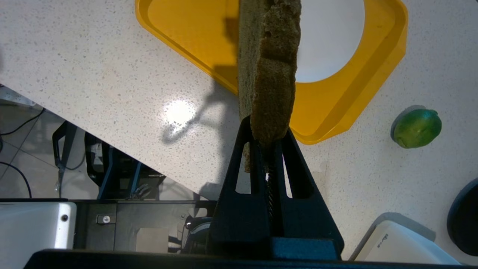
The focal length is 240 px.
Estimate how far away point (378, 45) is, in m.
0.439
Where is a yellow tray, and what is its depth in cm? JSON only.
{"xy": [335, 112], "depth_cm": 44.7}
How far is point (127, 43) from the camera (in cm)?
38.0
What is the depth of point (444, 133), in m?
0.502
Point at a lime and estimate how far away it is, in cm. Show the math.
Pixel: (417, 127)
Edge pixels: (408, 112), (424, 145)
Size in the image = √((424 - 408)² + (145 - 112)²) = 37 px
Real size ≈ 6.5 cm
Depth = focal length · real size / size in the image = 240 · 6.5 / 37 = 42.2 cm
